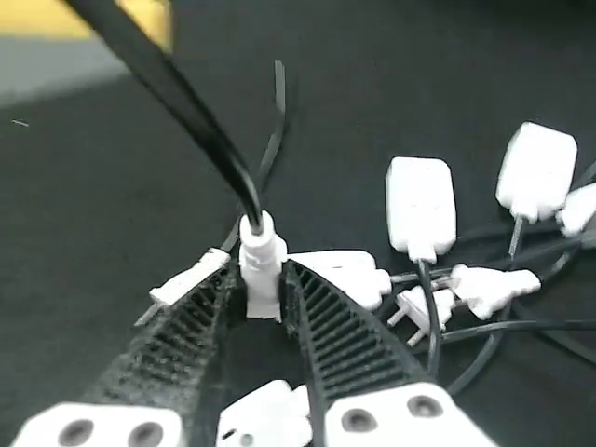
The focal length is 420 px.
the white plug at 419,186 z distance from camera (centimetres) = 21.5
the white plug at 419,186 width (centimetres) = 3.3
